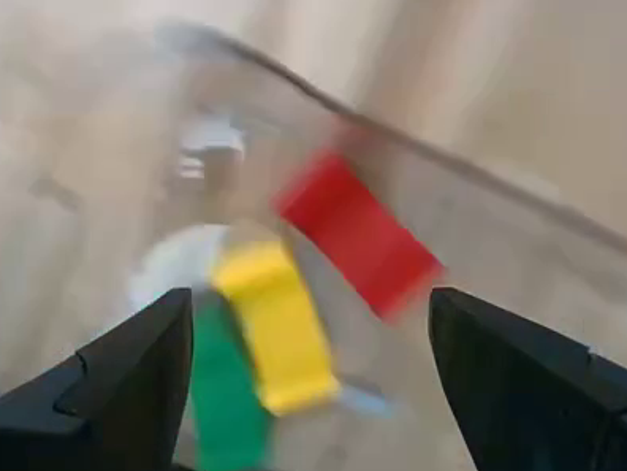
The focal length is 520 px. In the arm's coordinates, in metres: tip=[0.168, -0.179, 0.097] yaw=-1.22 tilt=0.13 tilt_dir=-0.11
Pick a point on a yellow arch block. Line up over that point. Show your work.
Yellow arch block: at (257, 278)
Going straight down, the gripper lands at: (269, 214)
Gap right in the picture ~ -0.006 m
Gap up in the picture ~ -0.019 m
Picture right, in the arm's axes = (cos(yaw), sin(yaw)) = (cos(-1.22), sin(-1.22)) = (0.344, -0.939)
Picture up, in the arm's axes = (-sin(yaw), cos(yaw)) = (0.939, 0.344)
Move = gap right * picture right + gap up * picture up = -0.006 * (0.344, -0.939) + (-0.019) * (0.939, 0.344) = (-0.020, -0.001) m
Goal = tip + move = (0.168, -0.179) + (-0.020, -0.001) = (0.148, -0.180) m
Length of the move = sqrt((-0.020)**2 + (-0.001)**2) = 0.02002 m
Already lined up (within 0.02 m)? 0.02002 >= 0.02, so no
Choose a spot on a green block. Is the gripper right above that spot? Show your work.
Green block: at (231, 417)
Going straight down, the gripper lands at: (269, 214)
Gap right in the picture ~ -0.018 m
Gap up in the picture ~ -0.083 m
Picture right, in the arm's axes = (cos(yaw), sin(yaw)) = (cos(-1.22), sin(-1.22)) = (0.344, -0.939)
Picture up, in the arm's axes = (-sin(yaw), cos(yaw)) = (0.939, 0.344)
Move = gap right * picture right + gap up * picture up = -0.018 * (0.344, -0.939) + (-0.083) * (0.939, 0.344) = (-0.084, -0.012) m
Goal = tip + move = (0.168, -0.179) + (-0.084, -0.012) = (0.084, -0.191) m
Length of the move = sqrt((-0.084)**2 + (-0.012)**2) = 0.085 m
Lined up (within 0.02 m)? 0.085 >= 0.02, so no
